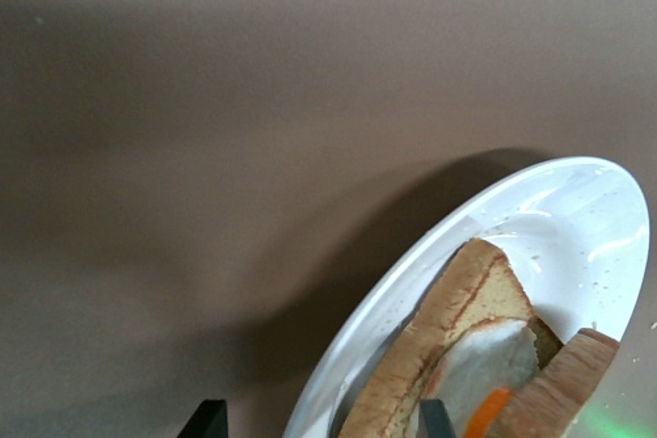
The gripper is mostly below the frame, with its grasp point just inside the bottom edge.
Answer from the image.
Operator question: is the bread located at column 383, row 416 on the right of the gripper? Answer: yes
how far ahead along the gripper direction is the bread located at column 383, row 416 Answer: Approximately 3.1 centimeters.
